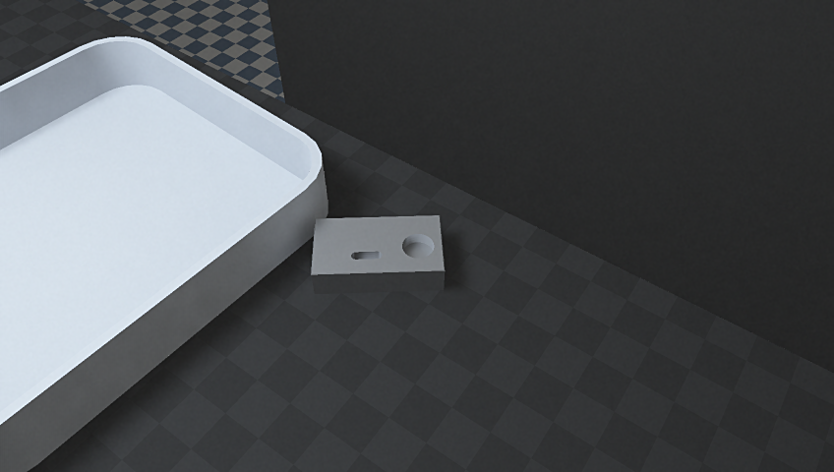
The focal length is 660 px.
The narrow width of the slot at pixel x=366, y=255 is 6 mm.
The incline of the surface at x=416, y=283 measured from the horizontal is 90°.
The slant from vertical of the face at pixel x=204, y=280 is 0°.
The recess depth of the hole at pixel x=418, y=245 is 8 mm.
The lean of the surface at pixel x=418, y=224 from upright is 90°.
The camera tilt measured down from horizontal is 49°.
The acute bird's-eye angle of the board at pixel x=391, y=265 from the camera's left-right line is 3°.
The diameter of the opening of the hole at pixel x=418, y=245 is 19 mm.
